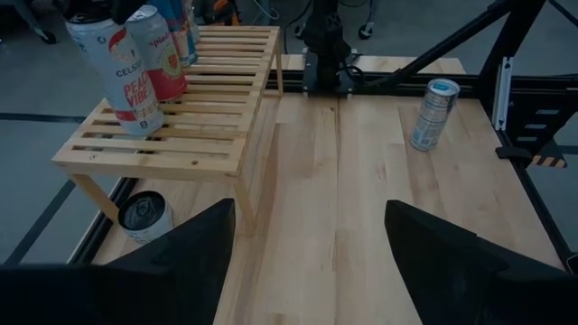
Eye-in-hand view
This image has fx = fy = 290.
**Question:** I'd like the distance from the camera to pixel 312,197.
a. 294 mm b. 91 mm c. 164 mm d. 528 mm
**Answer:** d

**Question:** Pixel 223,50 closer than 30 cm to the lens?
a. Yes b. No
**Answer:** b

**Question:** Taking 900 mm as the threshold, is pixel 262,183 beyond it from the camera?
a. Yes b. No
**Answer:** b

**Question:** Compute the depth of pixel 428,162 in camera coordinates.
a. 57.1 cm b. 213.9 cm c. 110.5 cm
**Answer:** a

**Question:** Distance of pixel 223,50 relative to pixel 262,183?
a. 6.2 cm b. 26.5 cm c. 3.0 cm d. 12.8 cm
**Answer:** b

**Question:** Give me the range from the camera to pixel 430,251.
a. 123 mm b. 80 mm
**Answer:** b

